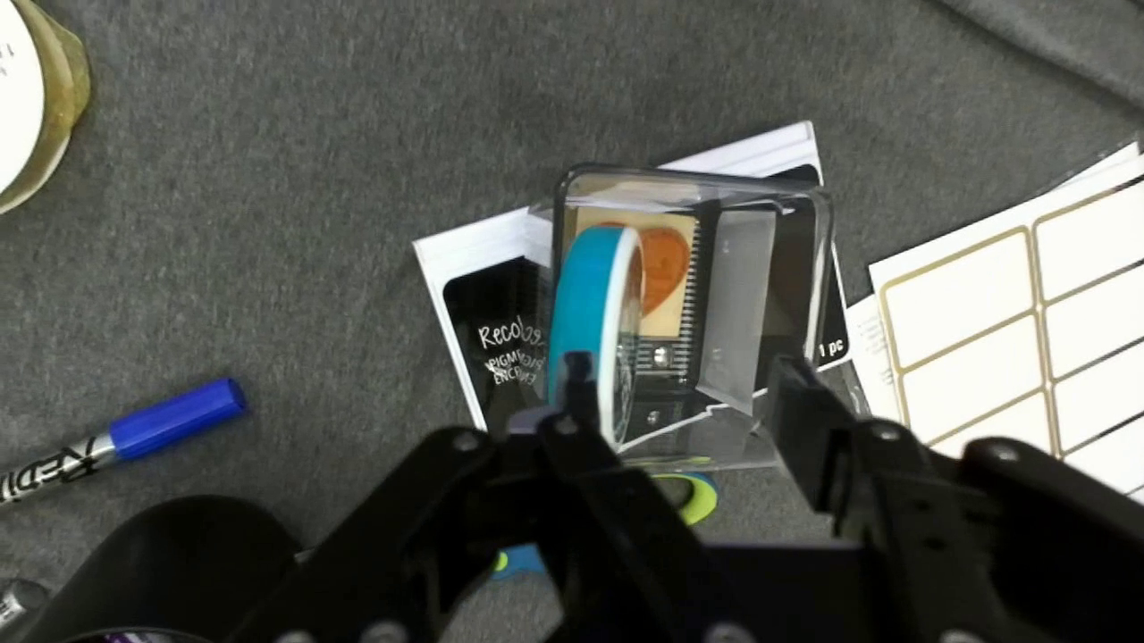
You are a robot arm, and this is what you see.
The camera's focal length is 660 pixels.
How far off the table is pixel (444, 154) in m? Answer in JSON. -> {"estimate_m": 0.000}
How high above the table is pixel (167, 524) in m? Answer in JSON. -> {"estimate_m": 0.040}
